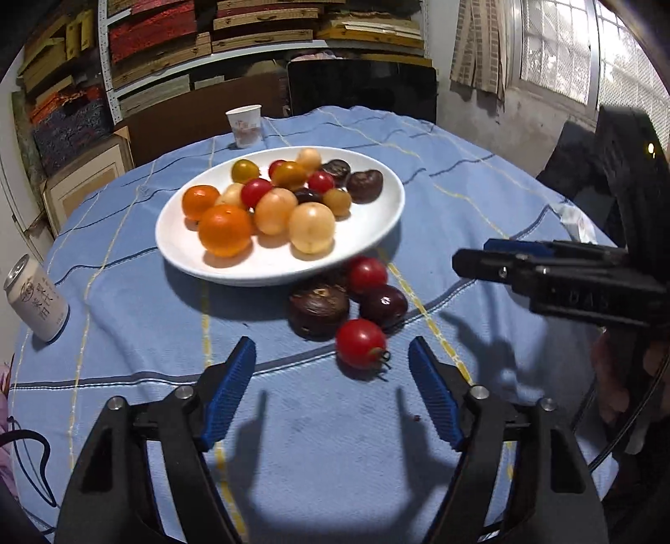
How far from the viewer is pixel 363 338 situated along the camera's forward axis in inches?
5.50

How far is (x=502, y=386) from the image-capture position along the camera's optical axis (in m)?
0.130

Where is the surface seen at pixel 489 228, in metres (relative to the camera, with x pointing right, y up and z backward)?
(0.174, 0.052, -0.242)

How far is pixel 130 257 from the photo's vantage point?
23.6cm

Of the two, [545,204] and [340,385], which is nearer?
[340,385]

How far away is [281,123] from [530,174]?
4.438ft

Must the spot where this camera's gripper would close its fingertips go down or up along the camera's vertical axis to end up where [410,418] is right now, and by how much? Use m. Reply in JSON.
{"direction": "down", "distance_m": 0.047}

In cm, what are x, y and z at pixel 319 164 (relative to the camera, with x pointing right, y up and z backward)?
(-1.4, 13.7, -29.5)

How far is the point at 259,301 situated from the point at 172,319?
0.253 ft

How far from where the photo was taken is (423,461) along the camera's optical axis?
107 mm

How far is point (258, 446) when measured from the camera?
11.8 cm

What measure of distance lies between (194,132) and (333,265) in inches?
50.90

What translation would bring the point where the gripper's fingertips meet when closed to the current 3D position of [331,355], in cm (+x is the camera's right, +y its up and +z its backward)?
(0.0, -1.6, -2.9)

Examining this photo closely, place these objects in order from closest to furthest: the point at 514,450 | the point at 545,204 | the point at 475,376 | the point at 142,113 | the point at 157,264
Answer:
1. the point at 514,450
2. the point at 475,376
3. the point at 157,264
4. the point at 545,204
5. the point at 142,113

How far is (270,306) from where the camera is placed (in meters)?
0.187

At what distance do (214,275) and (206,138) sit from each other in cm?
125.3

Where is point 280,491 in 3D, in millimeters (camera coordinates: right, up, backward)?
(-27, -115, -99)

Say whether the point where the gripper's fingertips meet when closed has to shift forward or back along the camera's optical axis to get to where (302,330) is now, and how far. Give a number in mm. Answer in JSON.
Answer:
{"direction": "forward", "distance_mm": 34}

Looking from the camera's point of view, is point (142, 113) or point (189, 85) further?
point (189, 85)

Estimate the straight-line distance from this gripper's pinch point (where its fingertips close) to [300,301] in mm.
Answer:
43

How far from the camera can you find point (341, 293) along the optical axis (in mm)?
171

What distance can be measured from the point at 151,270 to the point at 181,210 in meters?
0.077

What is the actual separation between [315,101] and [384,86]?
17.51 inches

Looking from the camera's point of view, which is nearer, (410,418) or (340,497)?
(340,497)

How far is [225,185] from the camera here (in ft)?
0.977

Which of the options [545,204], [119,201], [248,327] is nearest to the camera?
[248,327]

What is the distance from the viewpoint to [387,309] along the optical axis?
0.514ft
